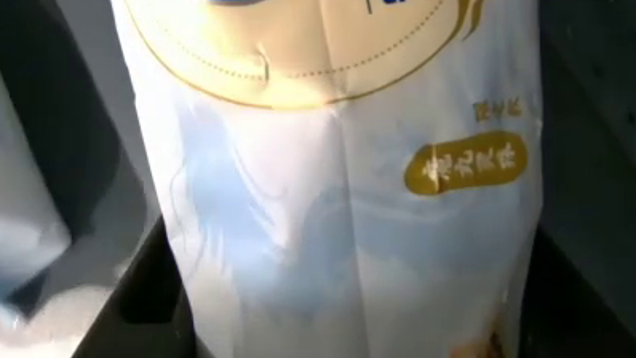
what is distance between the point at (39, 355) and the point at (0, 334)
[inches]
~0.7 inches

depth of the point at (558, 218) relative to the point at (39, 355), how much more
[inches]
~1.2 inches

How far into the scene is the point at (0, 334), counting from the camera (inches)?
~7.6 inches

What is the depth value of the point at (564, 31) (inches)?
~9.3 inches

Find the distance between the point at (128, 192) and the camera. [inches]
~8.1 inches

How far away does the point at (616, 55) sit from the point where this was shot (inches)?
~8.6 inches

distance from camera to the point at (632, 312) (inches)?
~8.5 inches

